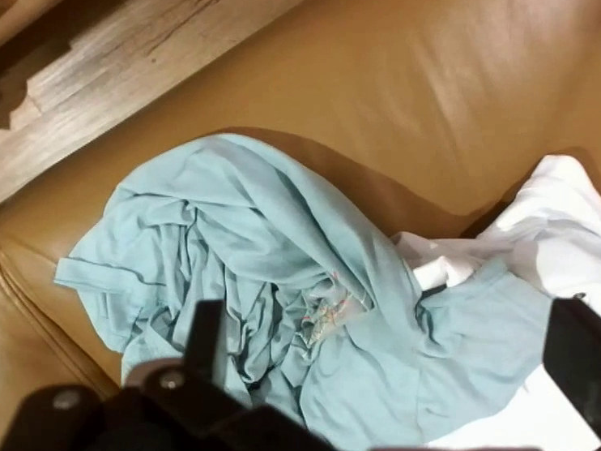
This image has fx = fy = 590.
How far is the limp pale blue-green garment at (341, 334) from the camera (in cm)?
47.7
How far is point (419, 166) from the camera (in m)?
0.47
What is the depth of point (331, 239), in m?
0.43
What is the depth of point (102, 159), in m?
0.52
